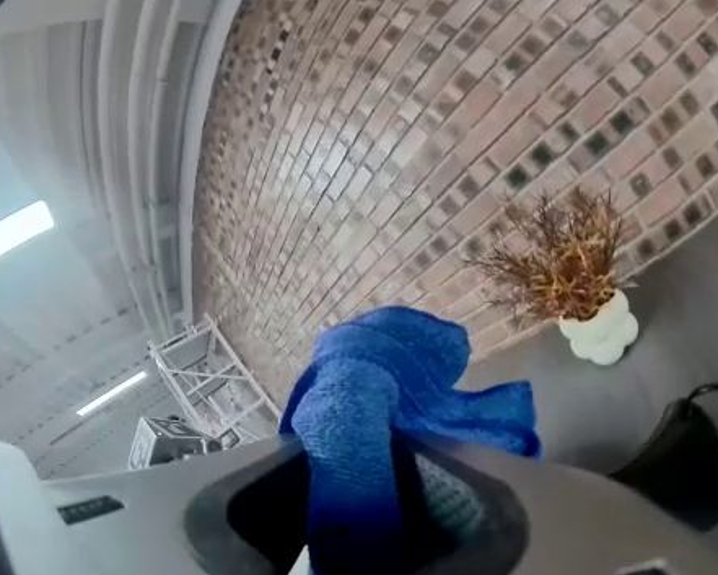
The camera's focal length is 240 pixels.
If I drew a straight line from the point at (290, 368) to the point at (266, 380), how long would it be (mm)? 615 millimetres
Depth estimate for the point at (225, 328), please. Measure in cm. 211.6 centimetres
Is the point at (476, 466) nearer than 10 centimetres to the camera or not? yep
